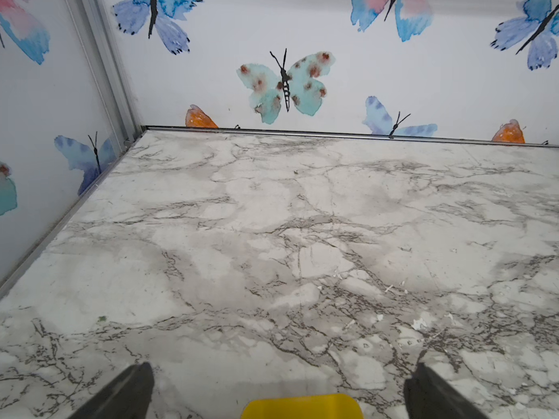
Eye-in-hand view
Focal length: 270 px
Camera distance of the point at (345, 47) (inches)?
16.1 in
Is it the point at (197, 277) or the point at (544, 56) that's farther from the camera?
the point at (544, 56)
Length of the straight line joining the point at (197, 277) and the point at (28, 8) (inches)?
13.6 in
